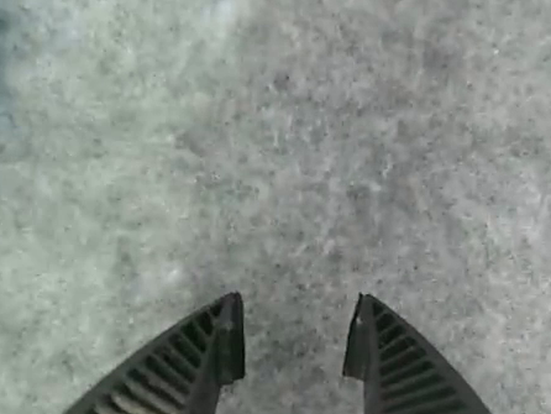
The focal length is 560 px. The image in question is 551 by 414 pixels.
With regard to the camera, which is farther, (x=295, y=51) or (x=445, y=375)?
(x=295, y=51)

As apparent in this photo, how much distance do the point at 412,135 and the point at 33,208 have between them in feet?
0.31

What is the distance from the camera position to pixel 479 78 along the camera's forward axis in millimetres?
146

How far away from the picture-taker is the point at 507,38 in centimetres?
14.8

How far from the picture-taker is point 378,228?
0.14 meters

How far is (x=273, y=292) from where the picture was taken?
135 mm

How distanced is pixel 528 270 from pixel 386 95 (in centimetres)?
5.7

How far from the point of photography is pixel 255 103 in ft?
0.46

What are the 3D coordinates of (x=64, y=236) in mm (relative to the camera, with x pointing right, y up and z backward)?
(-49, -7, -131)

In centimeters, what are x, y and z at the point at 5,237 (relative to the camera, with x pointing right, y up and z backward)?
(-6.3, -0.7, -13.0)

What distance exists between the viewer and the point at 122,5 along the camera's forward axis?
0.454 ft

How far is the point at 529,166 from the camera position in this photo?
14.6cm

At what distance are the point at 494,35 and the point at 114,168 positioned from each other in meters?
0.10

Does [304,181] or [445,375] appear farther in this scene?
[304,181]

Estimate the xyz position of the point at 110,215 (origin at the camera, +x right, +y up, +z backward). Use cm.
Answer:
(-3.9, -0.2, -13.3)

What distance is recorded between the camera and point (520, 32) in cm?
14.9

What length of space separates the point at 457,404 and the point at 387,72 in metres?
0.08

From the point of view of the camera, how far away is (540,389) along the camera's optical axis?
140 mm

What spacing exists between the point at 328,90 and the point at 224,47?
0.03 m

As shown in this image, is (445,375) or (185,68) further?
(185,68)

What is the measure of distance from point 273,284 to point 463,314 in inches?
1.90
